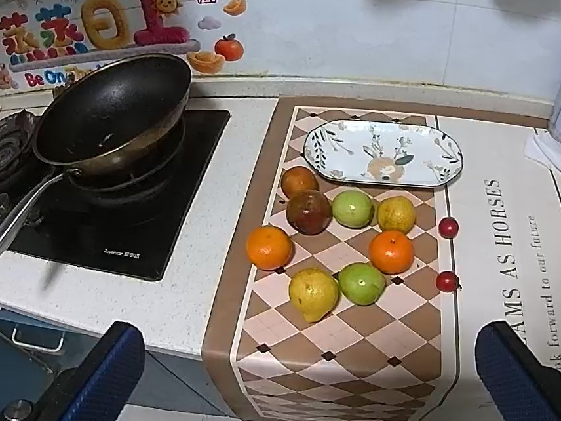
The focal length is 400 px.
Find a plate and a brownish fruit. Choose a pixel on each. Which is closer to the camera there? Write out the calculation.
Plate: pixel (355, 153), depth ≈ 70.7 cm
Brownish fruit: pixel (307, 208), depth ≈ 57.8 cm
Depths: 57.8 < 70.7
Answer: brownish fruit
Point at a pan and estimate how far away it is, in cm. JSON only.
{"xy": [115, 114], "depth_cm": 72.0}
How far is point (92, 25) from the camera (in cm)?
74.0
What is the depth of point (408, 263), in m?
0.538
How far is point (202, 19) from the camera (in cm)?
72.5
